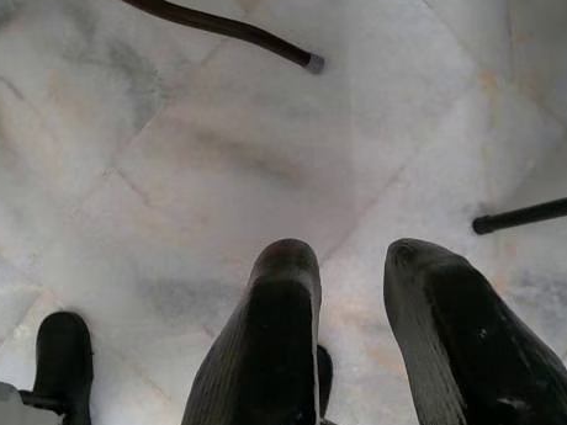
From where this photo was taken, how far away is point (195,159) (inches)?
28.1

Would you say point (27,117) sits under 60 inches away from the camera?
Yep.

I want to know how far point (176,303) is from the camera. (Unit: inches)
26.7

I'd like the distance from the camera to point (67,185). (Unit: inches)
28.4

What distance separates point (91,46) from the camera (inches)?
30.0

